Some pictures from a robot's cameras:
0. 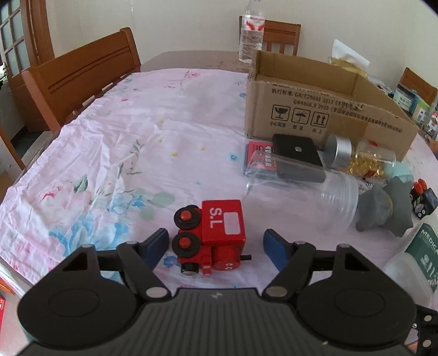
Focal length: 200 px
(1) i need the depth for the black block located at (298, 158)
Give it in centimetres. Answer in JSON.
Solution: {"estimate_cm": 19.8}
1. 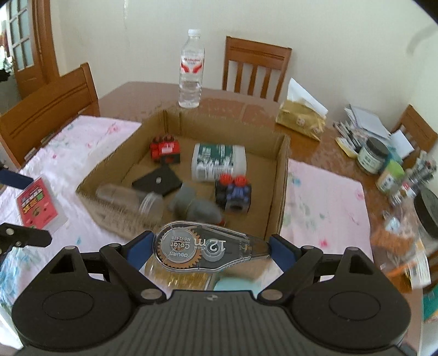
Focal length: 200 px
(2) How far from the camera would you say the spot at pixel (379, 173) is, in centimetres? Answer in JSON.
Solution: {"estimate_cm": 41.6}
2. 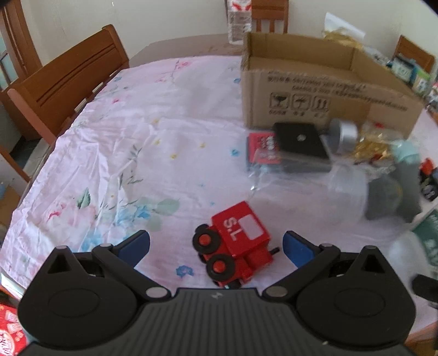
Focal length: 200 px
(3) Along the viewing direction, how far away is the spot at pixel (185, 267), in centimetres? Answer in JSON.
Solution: {"estimate_cm": 14.9}
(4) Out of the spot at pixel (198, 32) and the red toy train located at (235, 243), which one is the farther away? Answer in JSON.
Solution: {"estimate": "spot at pixel (198, 32)"}
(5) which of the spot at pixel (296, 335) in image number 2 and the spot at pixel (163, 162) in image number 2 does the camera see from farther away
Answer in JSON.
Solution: {"estimate": "spot at pixel (163, 162) in image number 2"}
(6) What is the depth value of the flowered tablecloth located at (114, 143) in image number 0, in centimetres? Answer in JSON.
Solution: {"estimate_cm": 23.8}
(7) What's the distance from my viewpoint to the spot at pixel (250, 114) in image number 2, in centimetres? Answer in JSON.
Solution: {"estimate_cm": 21.6}
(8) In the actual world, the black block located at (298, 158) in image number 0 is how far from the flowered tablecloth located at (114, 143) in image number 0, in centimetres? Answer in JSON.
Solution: {"estimate_cm": 22.2}
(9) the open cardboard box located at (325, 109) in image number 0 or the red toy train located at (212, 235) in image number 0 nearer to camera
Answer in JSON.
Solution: {"estimate": "red toy train"}
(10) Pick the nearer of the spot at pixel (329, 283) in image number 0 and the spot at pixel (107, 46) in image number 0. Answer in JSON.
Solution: {"estimate": "spot at pixel (329, 283) in image number 0"}
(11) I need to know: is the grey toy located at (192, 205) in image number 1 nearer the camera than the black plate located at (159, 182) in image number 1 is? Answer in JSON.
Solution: {"estimate": true}
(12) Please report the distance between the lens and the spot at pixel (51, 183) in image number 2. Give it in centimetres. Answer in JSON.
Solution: {"estimate_cm": 21.4}
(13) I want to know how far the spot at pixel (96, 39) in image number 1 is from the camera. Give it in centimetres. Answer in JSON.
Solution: {"estimate_cm": 110.8}
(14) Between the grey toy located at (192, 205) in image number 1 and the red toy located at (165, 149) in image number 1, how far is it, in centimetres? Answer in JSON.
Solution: {"estimate_cm": 13.8}
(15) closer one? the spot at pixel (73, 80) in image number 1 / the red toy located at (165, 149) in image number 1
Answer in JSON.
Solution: {"estimate": "red toy located at (165, 149) in image number 1"}
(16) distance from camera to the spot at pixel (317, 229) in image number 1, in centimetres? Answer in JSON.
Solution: {"estimate_cm": 29.9}
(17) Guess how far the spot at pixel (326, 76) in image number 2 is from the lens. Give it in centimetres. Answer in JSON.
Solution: {"estimate_cm": 16.4}
